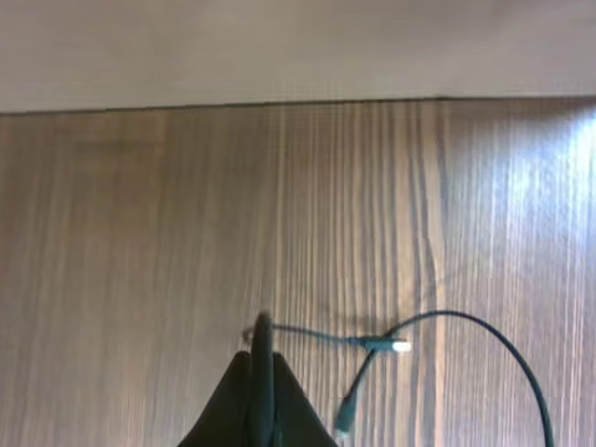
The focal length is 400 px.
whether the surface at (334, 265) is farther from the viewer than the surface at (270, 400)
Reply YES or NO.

YES.

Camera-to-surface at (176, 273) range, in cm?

About 38.3cm.

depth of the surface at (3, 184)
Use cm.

About 41.3cm.

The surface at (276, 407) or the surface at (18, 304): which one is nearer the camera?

The surface at (276, 407).

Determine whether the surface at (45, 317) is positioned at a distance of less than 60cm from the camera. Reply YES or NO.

YES.

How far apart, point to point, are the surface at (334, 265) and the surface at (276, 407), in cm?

About 30.5cm.

